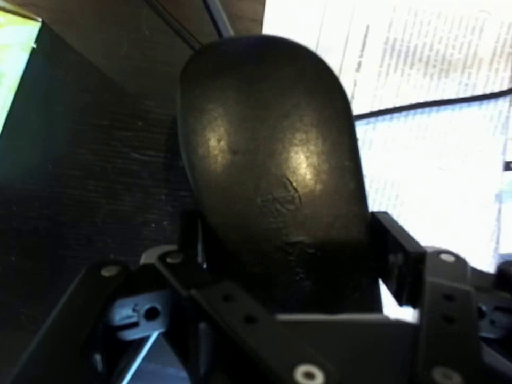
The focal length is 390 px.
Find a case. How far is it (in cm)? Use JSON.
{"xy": [271, 122], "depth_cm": 15.0}
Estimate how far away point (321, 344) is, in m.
0.09
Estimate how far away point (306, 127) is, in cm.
15.0
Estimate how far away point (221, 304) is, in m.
0.09
